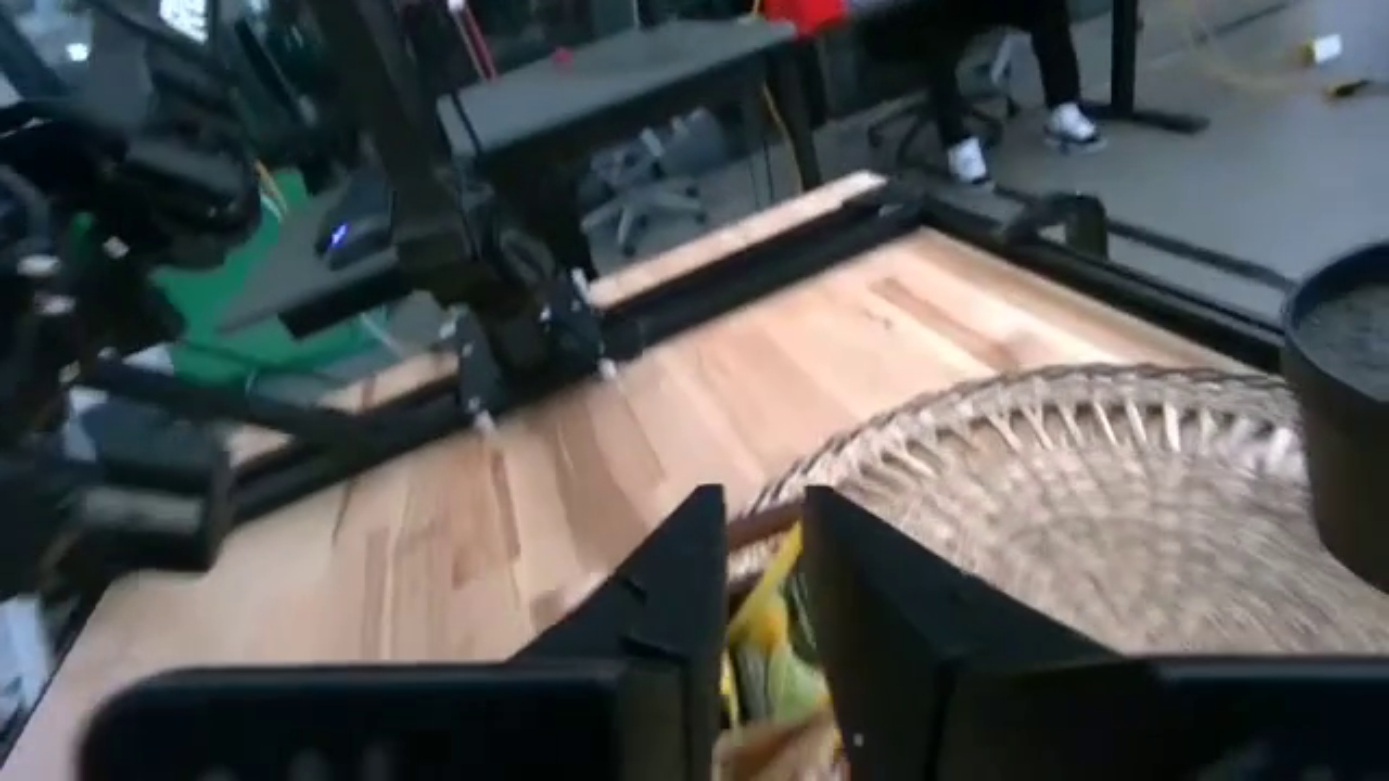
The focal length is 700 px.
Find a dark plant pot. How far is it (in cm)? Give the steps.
Location: (1337, 302)
Endpoints: (1335, 261), (1335, 556)
Size in pixels = 556 - 261 = 295 px
Physical size ≈ 11.4 cm
Distance = focal length × physical size / size in pixels = 700 × 11.4 / 295 = 27.1 cm
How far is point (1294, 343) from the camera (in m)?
0.24
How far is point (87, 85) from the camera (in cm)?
28.0
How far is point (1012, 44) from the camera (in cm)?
346.1
